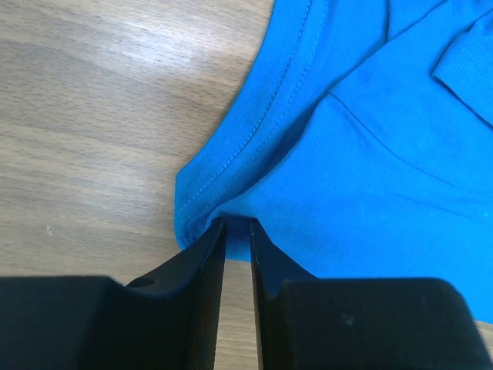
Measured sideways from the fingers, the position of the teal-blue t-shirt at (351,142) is 2.2 in right.
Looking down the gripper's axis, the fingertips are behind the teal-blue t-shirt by 1.2 in.
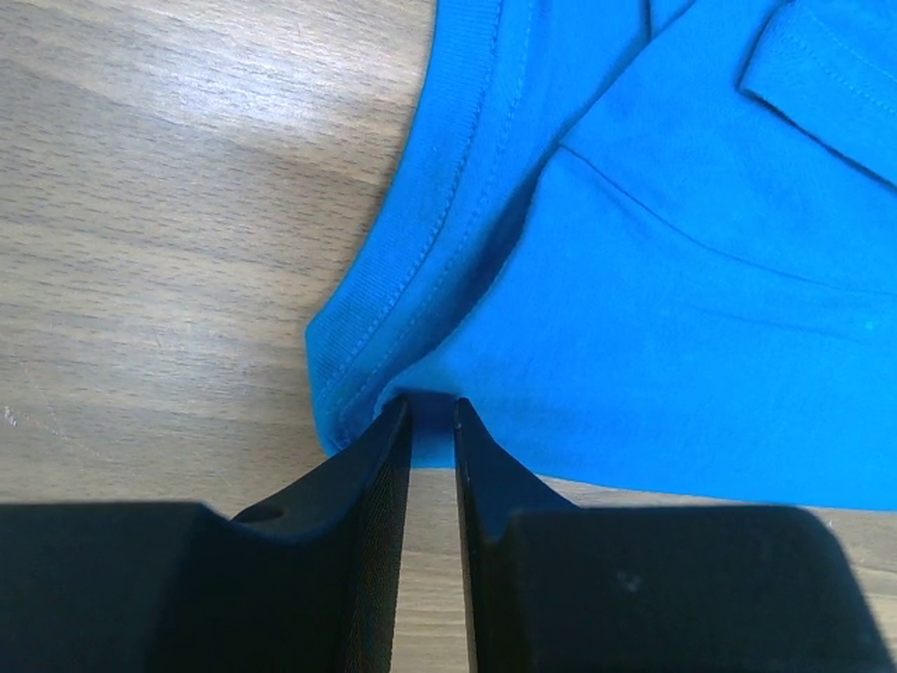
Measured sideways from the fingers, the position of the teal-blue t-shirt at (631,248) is 2.2 in right.
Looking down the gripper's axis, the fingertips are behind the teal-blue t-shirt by 1.4 in.
